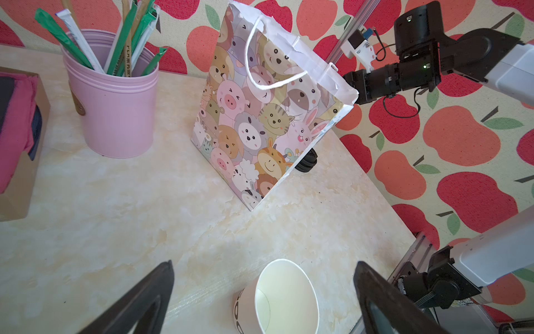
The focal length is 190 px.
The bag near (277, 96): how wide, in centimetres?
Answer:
Around 28.8 centimetres
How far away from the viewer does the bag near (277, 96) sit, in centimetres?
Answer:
Around 27.1 centimetres
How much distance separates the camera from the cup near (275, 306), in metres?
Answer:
Around 0.314 metres
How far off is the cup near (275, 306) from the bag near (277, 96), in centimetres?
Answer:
Around 31.9 centimetres
